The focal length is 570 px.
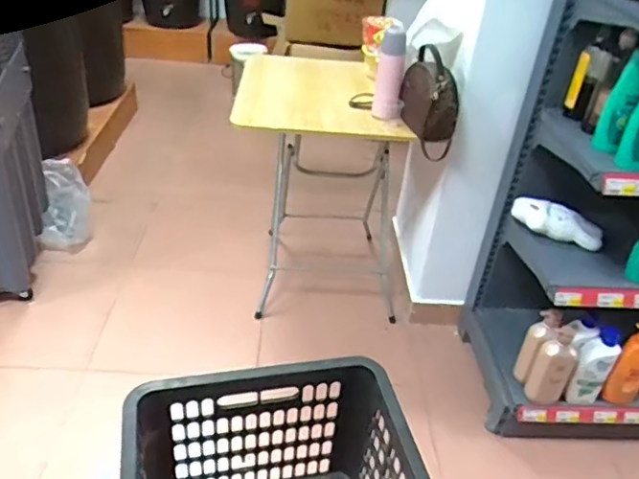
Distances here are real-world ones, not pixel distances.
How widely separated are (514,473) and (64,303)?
1.45m

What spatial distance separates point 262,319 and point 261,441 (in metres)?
1.08

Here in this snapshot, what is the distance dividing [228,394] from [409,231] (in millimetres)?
1331

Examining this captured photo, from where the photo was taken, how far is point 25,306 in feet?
6.06

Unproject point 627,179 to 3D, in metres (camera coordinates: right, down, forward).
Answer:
(0.627, -0.122, 1.155)

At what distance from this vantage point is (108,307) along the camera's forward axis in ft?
6.07

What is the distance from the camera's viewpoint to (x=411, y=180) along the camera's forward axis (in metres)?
1.93

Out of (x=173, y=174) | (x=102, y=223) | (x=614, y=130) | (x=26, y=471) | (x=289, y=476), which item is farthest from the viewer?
(x=173, y=174)

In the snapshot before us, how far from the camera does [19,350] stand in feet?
5.52

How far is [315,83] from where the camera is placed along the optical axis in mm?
1855

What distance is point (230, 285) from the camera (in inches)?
77.90

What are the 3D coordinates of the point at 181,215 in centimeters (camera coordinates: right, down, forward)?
(-55.6, -9.8, 228.3)

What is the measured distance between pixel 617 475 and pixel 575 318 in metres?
0.43

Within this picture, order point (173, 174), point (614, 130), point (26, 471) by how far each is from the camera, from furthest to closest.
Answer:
point (173, 174), point (26, 471), point (614, 130)

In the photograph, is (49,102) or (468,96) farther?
(49,102)

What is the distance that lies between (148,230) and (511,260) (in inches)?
52.97

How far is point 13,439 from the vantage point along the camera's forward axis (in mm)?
1410

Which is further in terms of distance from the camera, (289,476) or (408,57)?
(408,57)

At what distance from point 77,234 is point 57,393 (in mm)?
782

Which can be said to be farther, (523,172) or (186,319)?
(186,319)

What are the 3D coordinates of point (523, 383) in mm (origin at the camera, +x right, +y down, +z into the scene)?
(543, 383, 1506)

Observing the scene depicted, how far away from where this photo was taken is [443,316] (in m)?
1.91

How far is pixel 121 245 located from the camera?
2114 millimetres
